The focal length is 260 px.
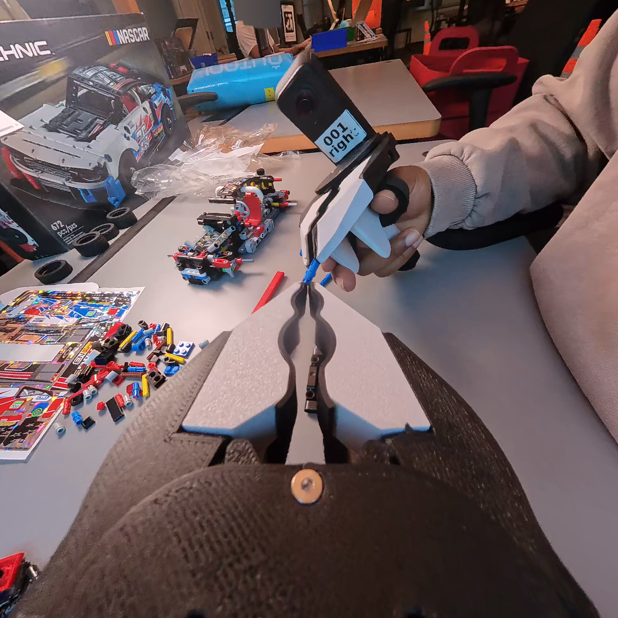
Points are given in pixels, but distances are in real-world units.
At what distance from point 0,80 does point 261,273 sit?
428 millimetres

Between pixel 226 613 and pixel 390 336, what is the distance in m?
0.08

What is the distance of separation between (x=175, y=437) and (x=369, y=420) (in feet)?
0.16

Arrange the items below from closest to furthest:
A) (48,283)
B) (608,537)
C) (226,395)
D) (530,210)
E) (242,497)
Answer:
(242,497) → (226,395) → (608,537) → (530,210) → (48,283)

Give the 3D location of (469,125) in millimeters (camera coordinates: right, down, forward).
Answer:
(518, -593, 836)

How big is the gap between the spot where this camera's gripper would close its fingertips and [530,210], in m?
0.32

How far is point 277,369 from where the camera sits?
0.08 meters

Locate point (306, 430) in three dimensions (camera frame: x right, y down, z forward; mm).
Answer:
(-2, 91, 195)

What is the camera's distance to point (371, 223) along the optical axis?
0.19 m

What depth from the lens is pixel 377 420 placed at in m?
0.07

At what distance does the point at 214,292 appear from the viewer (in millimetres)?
321

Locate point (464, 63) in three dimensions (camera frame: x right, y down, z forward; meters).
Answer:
(0.471, -0.740, 0.783)

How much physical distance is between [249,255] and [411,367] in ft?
1.05

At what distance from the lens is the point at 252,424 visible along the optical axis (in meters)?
0.07

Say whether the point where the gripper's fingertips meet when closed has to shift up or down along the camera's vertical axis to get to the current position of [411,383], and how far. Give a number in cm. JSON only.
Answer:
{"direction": "down", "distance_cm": 3.6}

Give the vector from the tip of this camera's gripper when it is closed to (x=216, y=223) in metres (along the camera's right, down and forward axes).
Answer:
(-0.123, -0.099, 0.190)

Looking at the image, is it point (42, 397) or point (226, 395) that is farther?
point (42, 397)

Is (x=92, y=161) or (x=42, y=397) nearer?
(x=42, y=397)

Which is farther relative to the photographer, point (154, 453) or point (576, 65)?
point (576, 65)

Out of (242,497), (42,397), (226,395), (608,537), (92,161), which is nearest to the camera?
(242,497)

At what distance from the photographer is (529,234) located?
12.30 inches

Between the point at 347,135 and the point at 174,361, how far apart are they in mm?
267

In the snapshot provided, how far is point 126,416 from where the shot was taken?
0.730 feet

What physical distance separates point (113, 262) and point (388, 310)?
0.41 meters

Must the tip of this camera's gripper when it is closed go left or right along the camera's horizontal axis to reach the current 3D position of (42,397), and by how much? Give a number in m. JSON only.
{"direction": "left", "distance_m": 0.251}

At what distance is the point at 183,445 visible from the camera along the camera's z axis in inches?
2.38

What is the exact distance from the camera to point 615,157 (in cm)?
20.0
